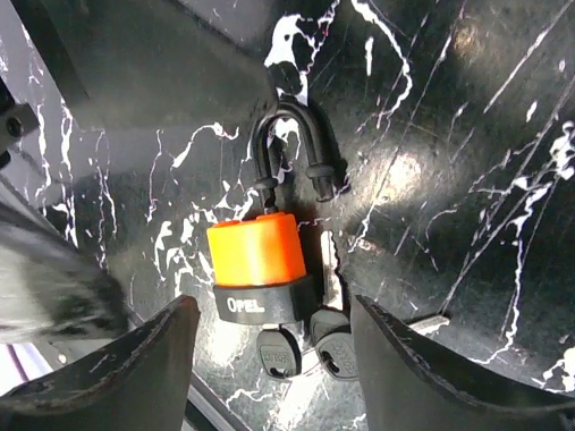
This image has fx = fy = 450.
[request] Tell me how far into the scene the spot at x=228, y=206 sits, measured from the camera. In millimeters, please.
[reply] roughly 205 mm
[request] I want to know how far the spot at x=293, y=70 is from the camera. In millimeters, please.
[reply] roughly 165 mm
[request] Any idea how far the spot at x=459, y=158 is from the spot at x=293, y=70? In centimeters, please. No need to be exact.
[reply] roughly 7 cm
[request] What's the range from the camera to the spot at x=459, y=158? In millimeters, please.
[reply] roughly 135 mm
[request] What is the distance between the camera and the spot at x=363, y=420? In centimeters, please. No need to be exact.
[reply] roughly 18 cm
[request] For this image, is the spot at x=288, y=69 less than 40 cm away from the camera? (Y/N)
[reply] Y
